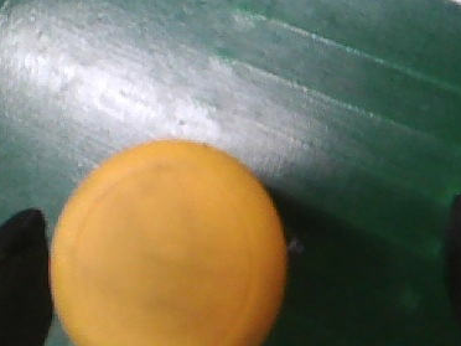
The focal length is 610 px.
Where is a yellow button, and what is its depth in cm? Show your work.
Pixel: (167, 247)
Endpoints: (51, 267), (285, 267)
Span in the image = 285 - 51 = 234 px
Actual span: about 3.8 cm
Depth = focal length * actual span / span in the image = 610 * 3.8 / 234 = 9.9 cm
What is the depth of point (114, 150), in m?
0.17
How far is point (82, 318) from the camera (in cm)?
9.5
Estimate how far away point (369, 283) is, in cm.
16.4
